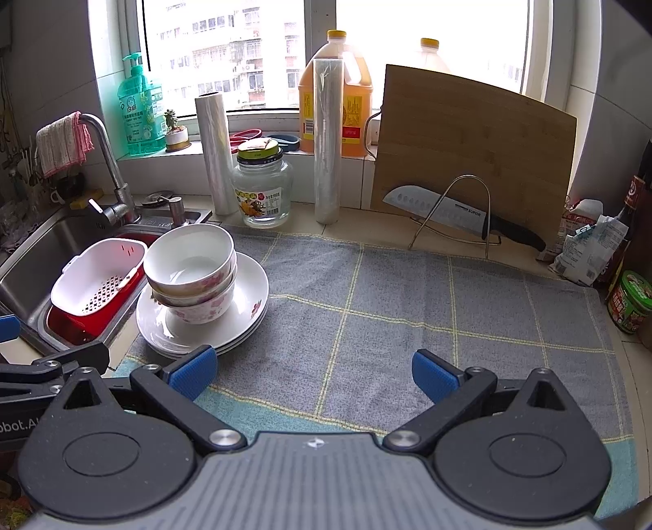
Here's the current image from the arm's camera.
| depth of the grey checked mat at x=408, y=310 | 404 millimeters. |
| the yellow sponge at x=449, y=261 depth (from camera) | Not found. |
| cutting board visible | True. |
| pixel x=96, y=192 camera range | 722 millimeters. |
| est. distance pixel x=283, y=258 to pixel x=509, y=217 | 394 millimeters. |
